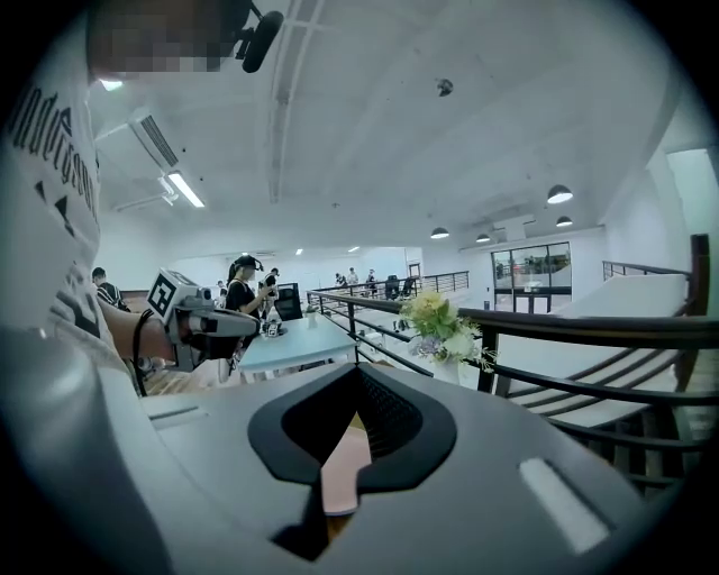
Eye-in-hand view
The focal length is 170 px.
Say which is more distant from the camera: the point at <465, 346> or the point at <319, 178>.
The point at <319, 178> is further away.
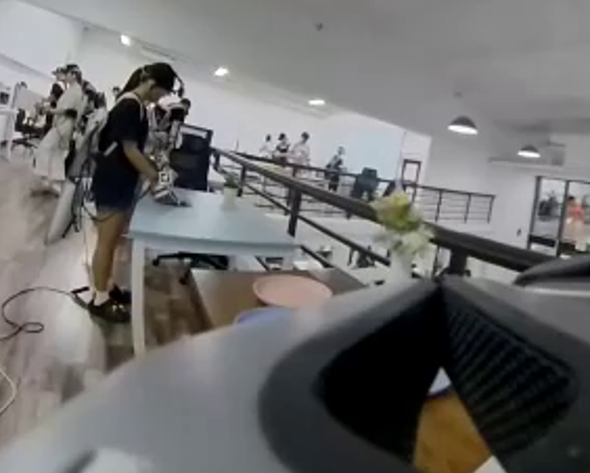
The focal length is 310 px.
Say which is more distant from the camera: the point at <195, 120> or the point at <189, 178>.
The point at <195, 120> is further away.
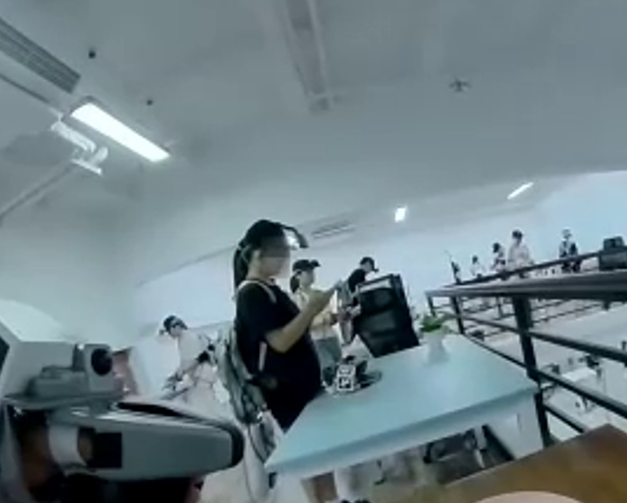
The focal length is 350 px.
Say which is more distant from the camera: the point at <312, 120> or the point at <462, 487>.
The point at <312, 120> is further away.
